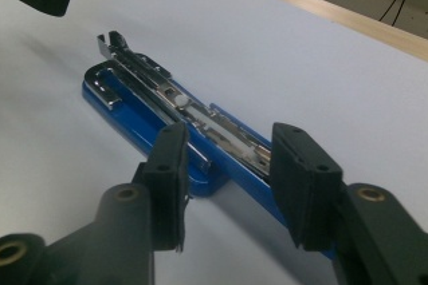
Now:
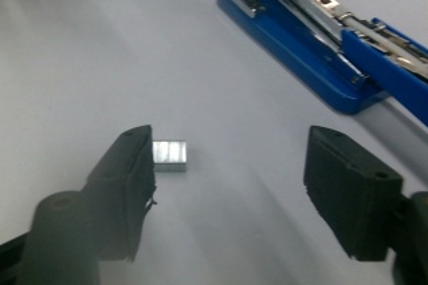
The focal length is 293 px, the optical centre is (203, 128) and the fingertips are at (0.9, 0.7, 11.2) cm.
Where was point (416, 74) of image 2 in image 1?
[241, 159]
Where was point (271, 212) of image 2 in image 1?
out of view
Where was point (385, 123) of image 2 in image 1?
[235, 203]
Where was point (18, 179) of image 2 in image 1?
out of view
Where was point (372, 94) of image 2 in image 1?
[218, 177]
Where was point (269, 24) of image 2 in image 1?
[126, 114]
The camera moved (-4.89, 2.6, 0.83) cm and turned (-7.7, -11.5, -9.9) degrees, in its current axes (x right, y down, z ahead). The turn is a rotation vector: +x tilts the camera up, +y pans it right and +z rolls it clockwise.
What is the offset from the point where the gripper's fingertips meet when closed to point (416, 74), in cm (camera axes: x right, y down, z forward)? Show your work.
Same point in image 1: (241, 159)
Lens distortion: small
Without the rotation = (241, 159) rotated by (7.7, 11.5, 9.9) degrees = (300, 132)
Parallax in x = 300 - 416 = -116 px
Pixels from centre = 300 - 203 = 97 px
Depth = (focal length · move right - pixels from centre · move ahead) / parallax = (293 · (-4.89) - 97 · 0.83) / (-116) = (-1432.77 - 80.51) / (-116) = -1513.28 / (-116) = 13.0 cm
Right of the camera = (x - centre x) · depth / focal length = (416 - 203) · 13.0 / 293 = 9.5 cm
Down from the camera = (y - centre y) · depth / focal length = (74 - 128) · 13.0 / 293 = -2.4 cm
Offset = (right, down, depth) - fingertips = (9.5, -2.4, 13.0) - (0.9, 0.7, 11.2) = (8.6, -3.1, 1.8) cm
Between the fingers? no
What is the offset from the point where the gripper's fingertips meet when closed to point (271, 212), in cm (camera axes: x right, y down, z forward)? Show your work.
Same point in image 1: out of view, so can't triangulate
Depth ≈ 12.5 cm
Right of the camera = (x - centre x) · depth / focal length = (271 - 203) · 12.5 / 293 = 2.9 cm
Down from the camera = (y - centre y) · depth / focal length = (212 - 128) · 12.5 / 293 = 3.6 cm
Offset = (right, down, depth) - fingertips = (2.9, 3.6, 12.5) - (0.9, 0.7, 11.2) = (2.0, 2.9, 1.3) cm
Between the fingers? no
